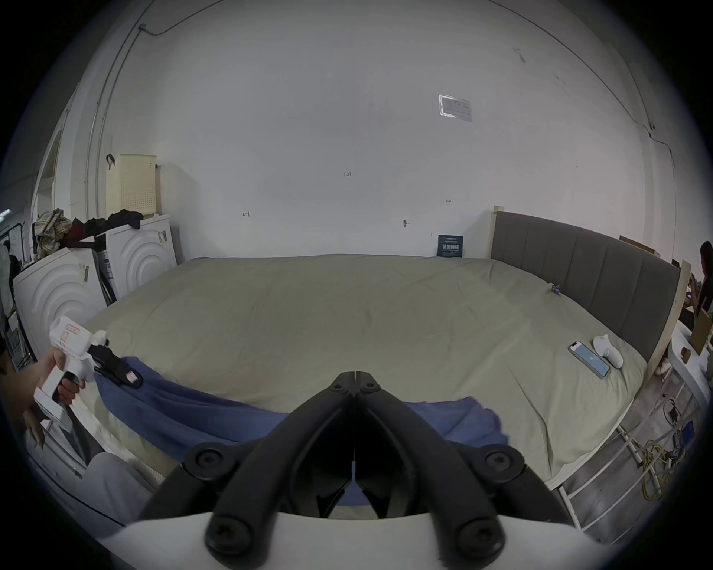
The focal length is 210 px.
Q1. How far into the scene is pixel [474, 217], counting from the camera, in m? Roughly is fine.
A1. 1.17 m

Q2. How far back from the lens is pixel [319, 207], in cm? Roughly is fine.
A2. 116 cm

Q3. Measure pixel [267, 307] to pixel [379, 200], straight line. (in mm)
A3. 886 mm

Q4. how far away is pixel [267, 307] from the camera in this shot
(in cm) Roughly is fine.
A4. 58 cm

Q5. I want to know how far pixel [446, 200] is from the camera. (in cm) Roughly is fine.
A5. 114 cm

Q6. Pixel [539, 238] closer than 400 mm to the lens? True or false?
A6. false

